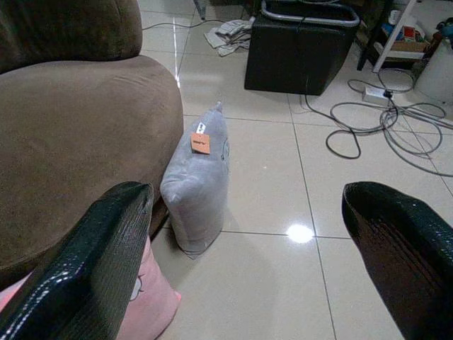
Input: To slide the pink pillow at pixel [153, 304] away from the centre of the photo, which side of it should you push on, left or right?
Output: right
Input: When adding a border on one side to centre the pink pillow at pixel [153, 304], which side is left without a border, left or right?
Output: right
